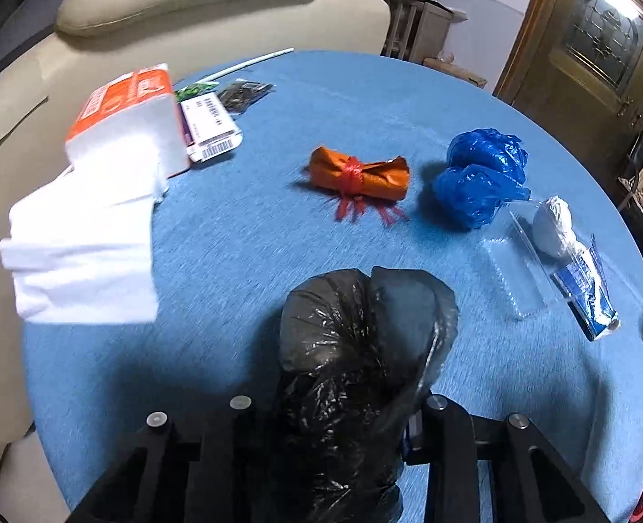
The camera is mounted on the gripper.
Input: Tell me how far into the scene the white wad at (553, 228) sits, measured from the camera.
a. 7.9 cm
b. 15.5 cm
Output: b
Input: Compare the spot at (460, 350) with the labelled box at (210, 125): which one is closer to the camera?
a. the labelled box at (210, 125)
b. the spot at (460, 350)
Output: b
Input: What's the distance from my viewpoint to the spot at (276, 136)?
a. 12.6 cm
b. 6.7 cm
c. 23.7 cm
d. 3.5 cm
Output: c
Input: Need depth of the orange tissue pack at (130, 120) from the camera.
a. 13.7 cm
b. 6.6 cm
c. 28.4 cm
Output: a
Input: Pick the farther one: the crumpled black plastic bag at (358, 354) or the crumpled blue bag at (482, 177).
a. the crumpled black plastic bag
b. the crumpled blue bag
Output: b
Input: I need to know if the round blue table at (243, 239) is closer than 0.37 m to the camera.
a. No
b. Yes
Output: b
